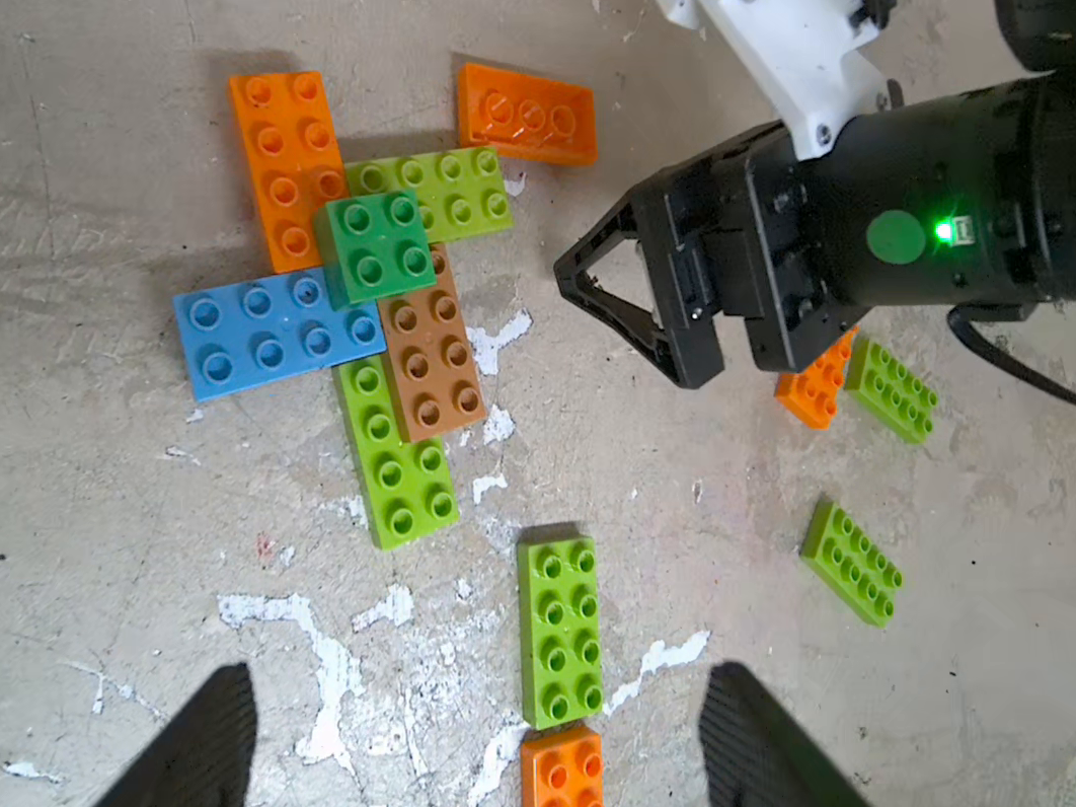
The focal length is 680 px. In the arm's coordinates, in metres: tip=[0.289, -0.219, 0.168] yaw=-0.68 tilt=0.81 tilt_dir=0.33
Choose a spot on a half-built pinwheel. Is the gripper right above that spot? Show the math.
Half-built pinwheel: at (366, 249)
Where the gripper would land: (264, 561)
Error right in the image ≈ 0.019 m
Error up in the image ≈ 0.094 m
Image right, in the arm's axes = (cos(yaw), sin(yaw)) = (cos(-0.68), sin(-0.68)) = (0.778, -0.629)
Image up, in the arm's axes = (-sin(yaw), cos(yaw)) = (0.629, 0.778)
Move = error right × image right + error up × image up = 0.019 × (0.778, -0.629) + 0.094 × (0.629, 0.778) = (0.074, 0.061) m
Goal = tip + move = (0.289, -0.219) + (0.074, 0.061) = (0.363, -0.158) m
Length of the move = √(0.074² + 0.061²) = 0.096 m
Lined up (within 0.02 m)? 0.096 ≥ 0.02, so no
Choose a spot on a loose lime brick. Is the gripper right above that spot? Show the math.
Loose lime brick: at (561, 629)
Where the gripper would land: (264, 561)
Error right in the image ≈ 0.113 m
Error up in the image ≈ -0.030 m
Image right, in the arm's axes = (cos(yaw), sin(yaw)) = (cos(-0.68), sin(-0.68)) = (0.778, -0.629)
Image up, in the arm's axes = (-sin(yaw), cos(yaw)) = (0.629, 0.778)
Move = error right × image right + error up × image up = 0.113 × (0.778, -0.629) + (-0.030) × (0.629, 0.778) = (0.069, -0.094) m
Goal = tip + move = (0.289, -0.219) + (0.069, -0.094) = (0.358, -0.313) m
Length of the move = √(0.069² + (-0.094)²) = 0.117 m
Lined up (within 0.02 m)? 0.117 ≥ 0.02, so no
